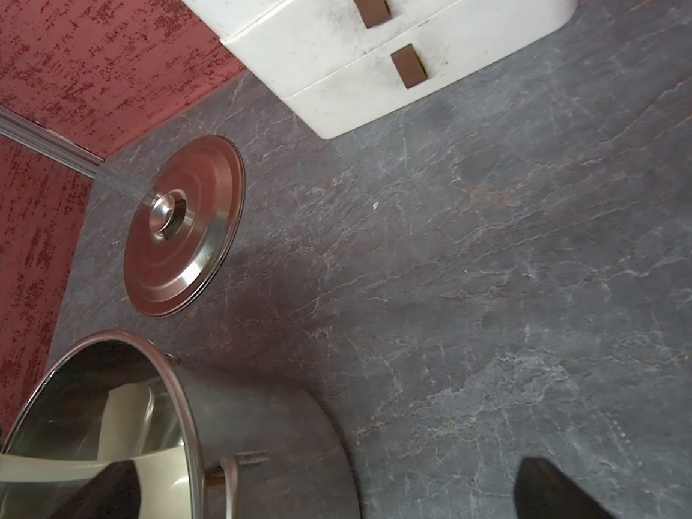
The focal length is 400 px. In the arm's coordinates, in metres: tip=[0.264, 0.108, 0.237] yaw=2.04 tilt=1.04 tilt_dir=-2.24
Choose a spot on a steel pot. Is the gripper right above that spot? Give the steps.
Steel pot: pixel (274, 488)
Spot straight below the gripper: (529, 469)
Gap right in the image: about -0.125 m
Gap up in the image: about -0.010 m
Image right, in the arm's axes = (cos(yaw), sin(yaw)) = (cos(2.04), sin(2.04)) = (-0.452, 0.892)
Image up, in the arm's axes = (-sin(yaw), cos(yaw)) = (-0.892, -0.452)
Move = gap right * image right + gap up * image up = -0.125 * (-0.452, 0.892) + (-0.010) * (-0.892, -0.452) = (0.065, -0.107) m
Goal = tip + move = (0.264, 0.108) + (0.065, -0.107) = (0.329, 0.001) m
Length of the move = sqrt(0.065^2 + (-0.107)^2) = 0.125 m
Lined up (within 0.02 m)? 0.125 >= 0.02, so no
